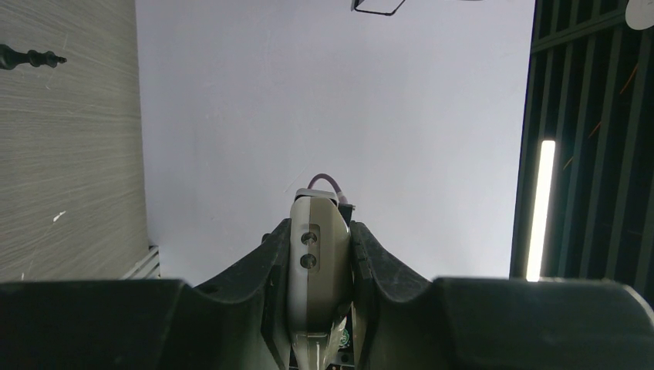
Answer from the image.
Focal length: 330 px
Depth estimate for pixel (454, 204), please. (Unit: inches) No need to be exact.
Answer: roughly 34in
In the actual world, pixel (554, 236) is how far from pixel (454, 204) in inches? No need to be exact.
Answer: roughly 77in
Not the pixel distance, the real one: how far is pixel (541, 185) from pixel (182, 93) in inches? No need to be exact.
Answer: roughly 97in
